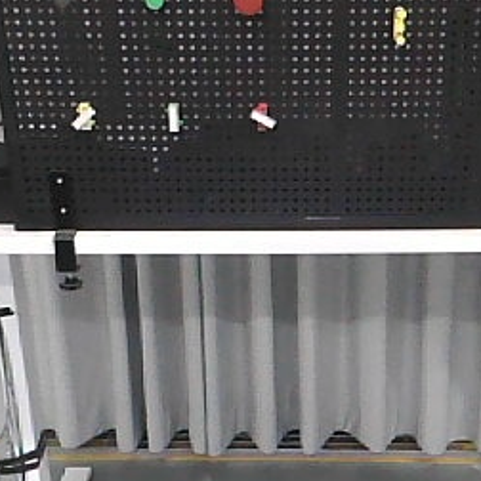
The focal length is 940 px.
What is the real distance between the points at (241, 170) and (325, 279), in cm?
84.0
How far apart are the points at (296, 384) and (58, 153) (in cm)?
106.2
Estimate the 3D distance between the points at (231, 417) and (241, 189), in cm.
103.2
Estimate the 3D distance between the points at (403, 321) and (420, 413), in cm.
24.1
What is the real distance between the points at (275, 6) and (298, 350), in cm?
111.4
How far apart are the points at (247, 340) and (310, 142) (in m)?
0.974
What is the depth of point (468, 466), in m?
2.354
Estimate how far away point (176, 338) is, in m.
2.314
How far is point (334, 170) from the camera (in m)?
1.399
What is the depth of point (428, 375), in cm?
228.0
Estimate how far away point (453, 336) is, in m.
2.267
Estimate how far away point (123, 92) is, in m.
1.343
